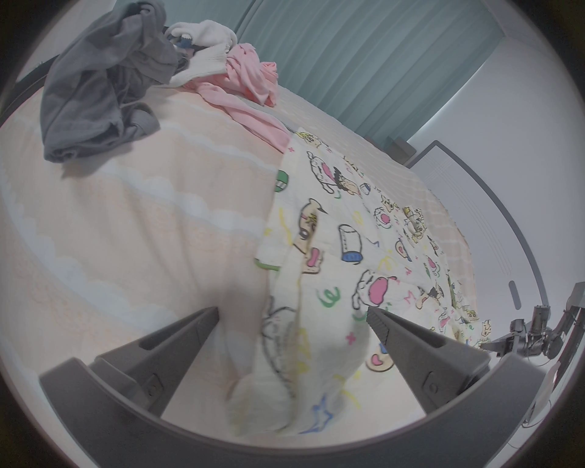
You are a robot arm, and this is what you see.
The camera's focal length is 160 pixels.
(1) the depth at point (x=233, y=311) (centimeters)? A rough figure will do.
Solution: Maybe 7 centimeters.
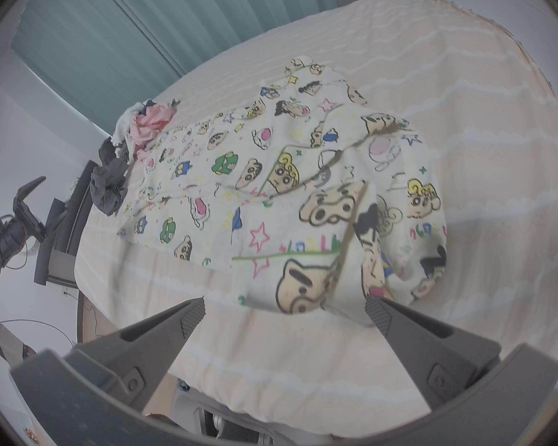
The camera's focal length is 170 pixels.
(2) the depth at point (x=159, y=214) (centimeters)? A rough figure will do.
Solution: Maybe 29 centimeters.
